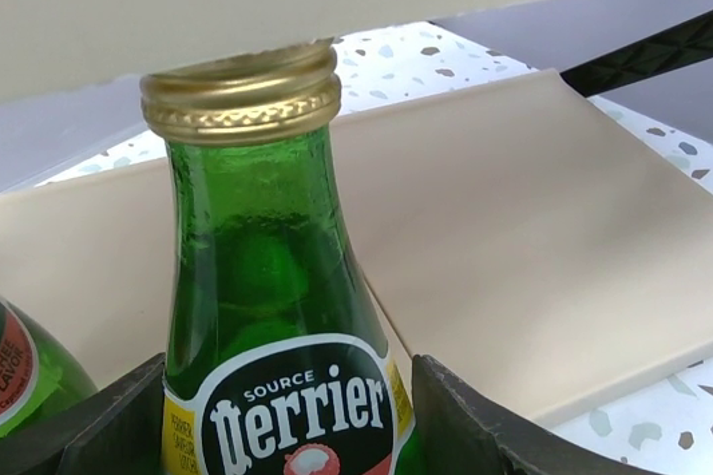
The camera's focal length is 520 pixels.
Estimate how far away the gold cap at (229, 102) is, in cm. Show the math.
Real span ≈ 2.9 cm
Endpoints: (145, 118), (339, 83)
Span in the image = √((339 − 145)² + (118 − 83)²) = 197 px
Distance = focal length × real span ÷ span in the image = 520 × 2.9 ÷ 197 = 7.7 cm
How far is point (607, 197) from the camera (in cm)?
32.1
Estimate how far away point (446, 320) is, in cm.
26.3
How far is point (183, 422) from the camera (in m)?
0.092
